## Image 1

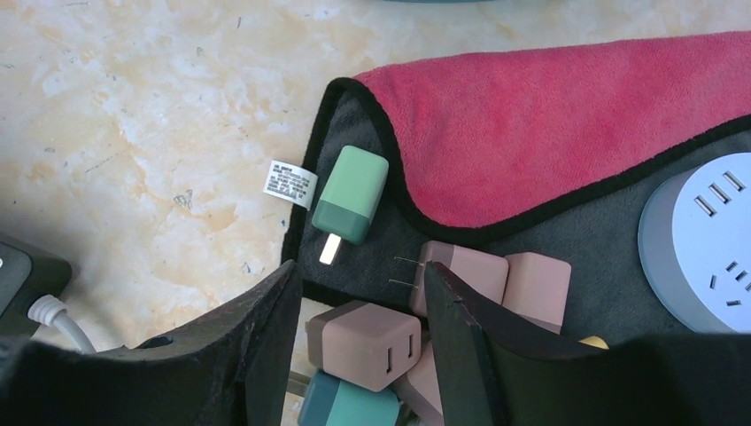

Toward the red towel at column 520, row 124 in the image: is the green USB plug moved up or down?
up
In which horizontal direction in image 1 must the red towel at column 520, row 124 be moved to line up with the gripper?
left
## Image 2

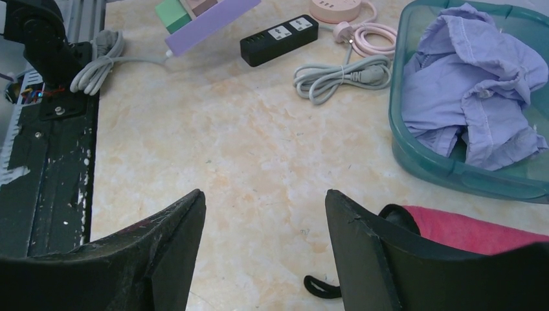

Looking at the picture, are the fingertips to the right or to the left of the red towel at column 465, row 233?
left
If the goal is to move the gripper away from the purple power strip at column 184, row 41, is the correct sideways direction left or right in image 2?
right
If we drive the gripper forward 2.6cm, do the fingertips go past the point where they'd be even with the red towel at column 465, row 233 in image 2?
No
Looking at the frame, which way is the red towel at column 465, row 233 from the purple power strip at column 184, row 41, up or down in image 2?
down
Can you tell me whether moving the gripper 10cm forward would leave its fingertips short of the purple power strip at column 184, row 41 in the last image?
Yes
